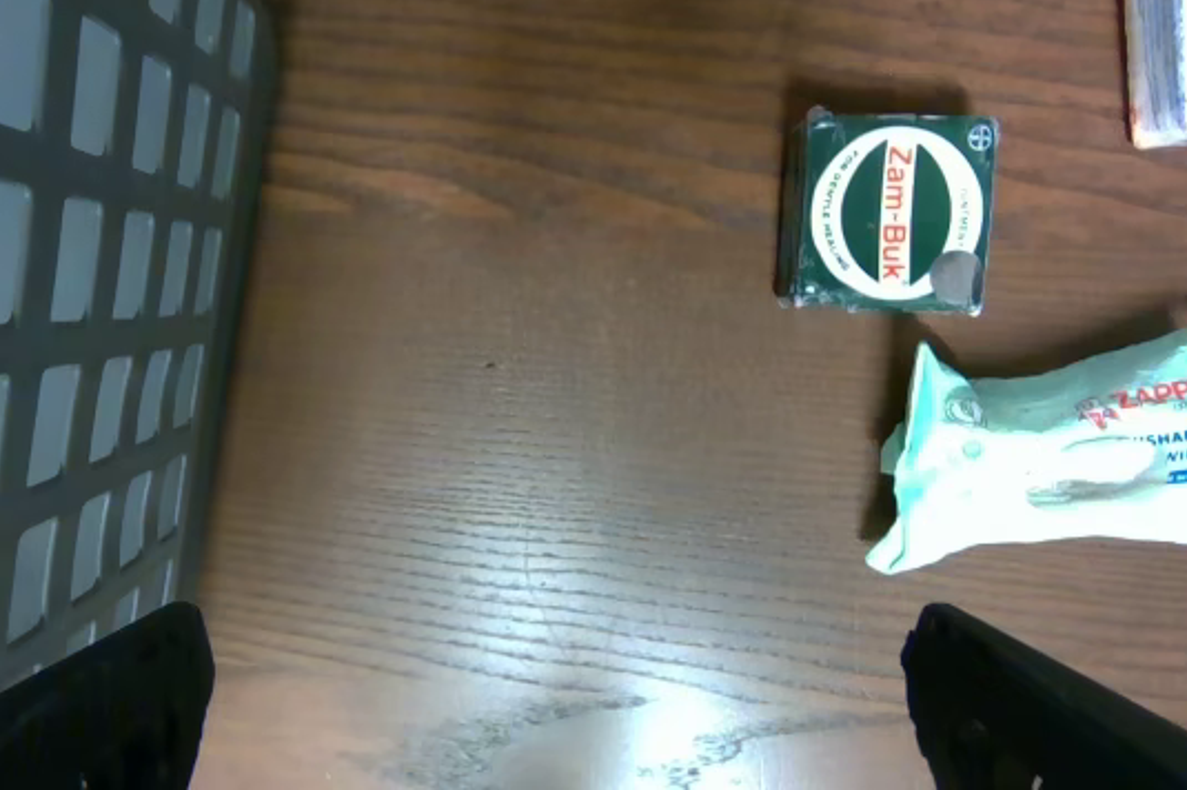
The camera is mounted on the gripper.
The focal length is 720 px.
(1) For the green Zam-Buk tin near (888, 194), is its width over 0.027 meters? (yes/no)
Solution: yes
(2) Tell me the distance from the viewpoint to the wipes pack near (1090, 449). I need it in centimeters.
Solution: 22.4 centimeters.
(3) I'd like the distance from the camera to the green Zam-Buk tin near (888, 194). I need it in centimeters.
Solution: Maybe 23.1 centimeters.
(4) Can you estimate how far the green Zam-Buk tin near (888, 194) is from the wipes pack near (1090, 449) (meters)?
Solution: ~0.102 meters
